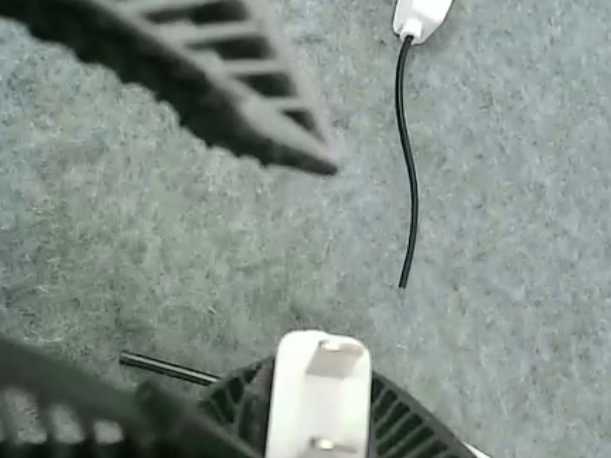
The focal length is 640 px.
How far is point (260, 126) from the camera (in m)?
0.069
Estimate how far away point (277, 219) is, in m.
0.293
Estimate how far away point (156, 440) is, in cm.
7.0
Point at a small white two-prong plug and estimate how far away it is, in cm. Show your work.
Position in the image: (318, 433)
Endpoints: (268, 411), (368, 420)
Span in pixels = √((368 − 268)² + (420 − 411)²) = 100 px
Physical span ≈ 1.6 cm
Distance = focal length × physical span ÷ span in pixels = 640 × 1.6 ÷ 100 = 10.2 cm
